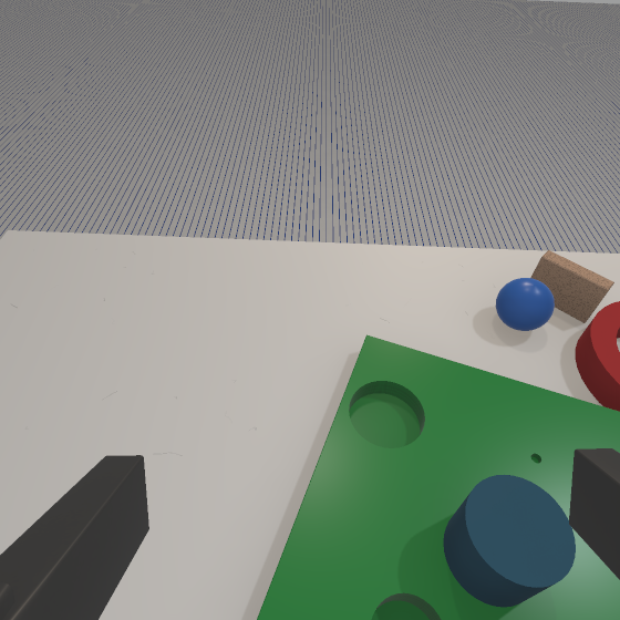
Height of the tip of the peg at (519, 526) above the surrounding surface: 39 mm
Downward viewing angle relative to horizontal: 47 degrees
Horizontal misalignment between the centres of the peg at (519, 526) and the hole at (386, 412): 88 mm
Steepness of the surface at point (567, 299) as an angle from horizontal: 90 degrees
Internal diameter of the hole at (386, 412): 46 mm
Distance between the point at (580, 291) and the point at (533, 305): 54 mm
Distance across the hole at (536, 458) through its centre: 6 mm
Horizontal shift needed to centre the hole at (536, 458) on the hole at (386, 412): 87 mm
